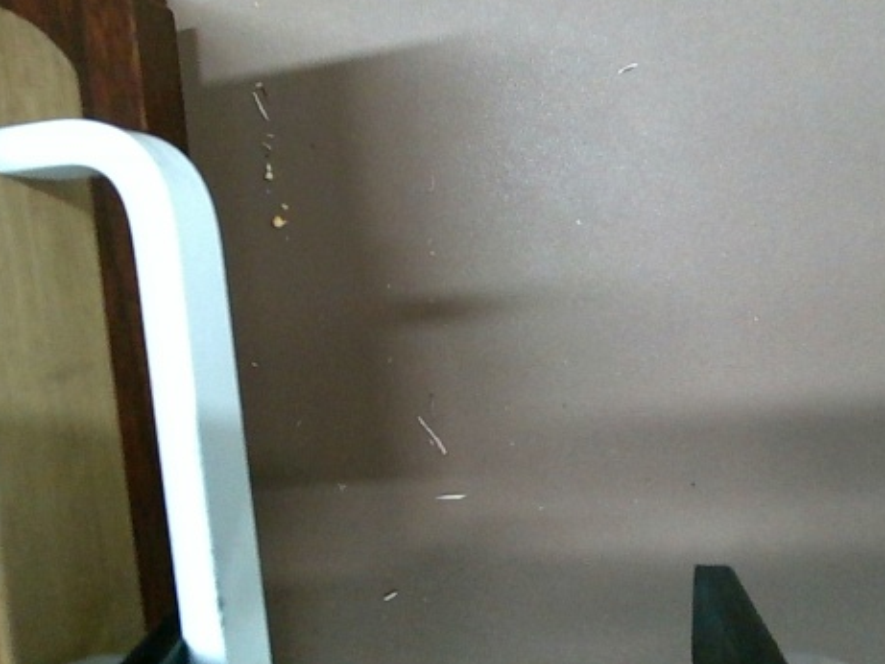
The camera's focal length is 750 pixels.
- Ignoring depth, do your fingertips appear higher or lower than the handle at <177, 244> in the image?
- Lower.
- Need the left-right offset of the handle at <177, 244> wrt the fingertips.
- 4.3 cm to the left.
